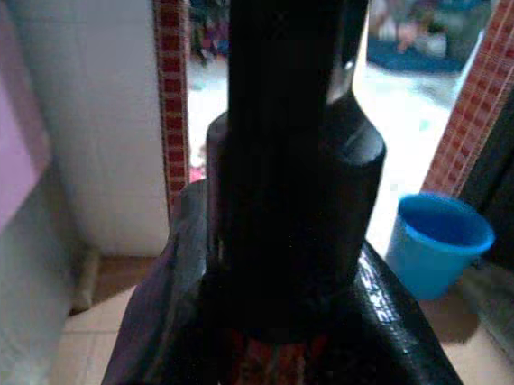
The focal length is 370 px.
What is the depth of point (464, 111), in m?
1.13
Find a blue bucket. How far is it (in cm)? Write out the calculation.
Position in the image: (421, 257)
Edge pixels: (399, 205), (462, 271)
Size in pixels = sqrt((462 - 399)^2 + (271 - 205)^2) = 91 px
Actual size ≈ 24.1 cm
Distance = focal length * actual size / size in pixels = 370 * 24.1 / 91 = 98.0 cm
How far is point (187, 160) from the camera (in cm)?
97.0
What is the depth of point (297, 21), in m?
0.05
